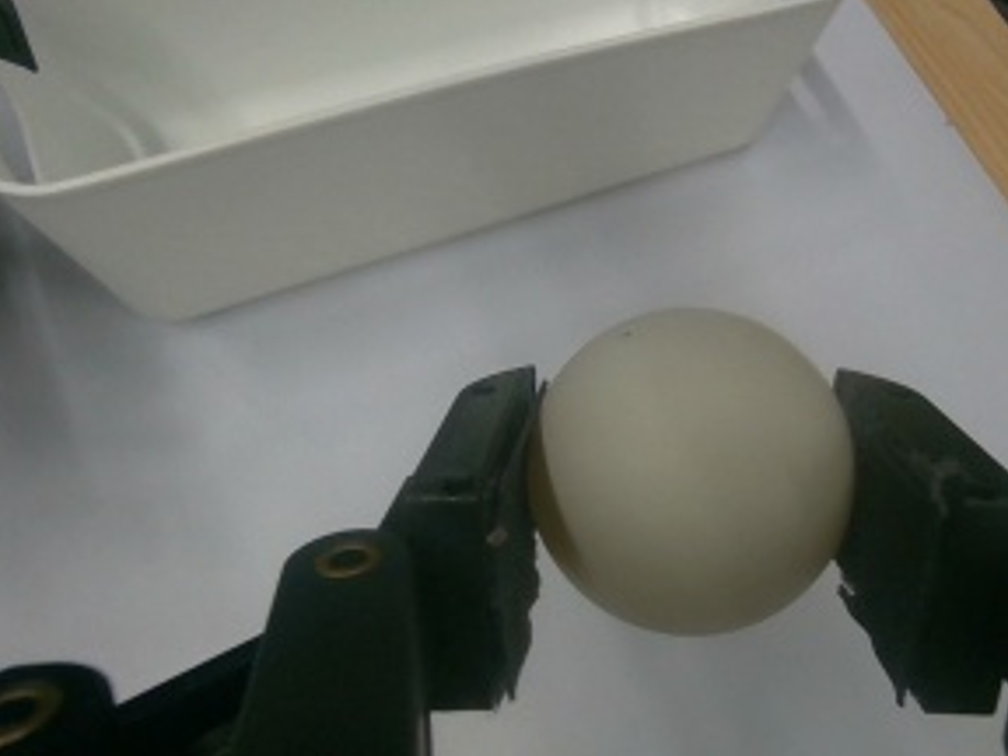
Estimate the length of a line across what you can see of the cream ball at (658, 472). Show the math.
Physical span ≈ 3.6 cm
Edge pixels: (547, 472), (852, 472)
Span in pixels = 852 − 547 = 305 px
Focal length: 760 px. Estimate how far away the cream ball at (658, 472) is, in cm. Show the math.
Depth = focal length × physical span ÷ span in pixels = 760 × 3.6 ÷ 305 = 9.0 cm
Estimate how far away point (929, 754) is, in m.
0.265
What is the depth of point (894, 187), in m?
0.348
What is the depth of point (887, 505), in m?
0.082
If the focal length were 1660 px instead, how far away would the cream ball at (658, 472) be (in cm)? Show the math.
Depth = focal length × physical span ÷ span in pixels = 1660 × 3.6 ÷ 305 = 19.6 cm
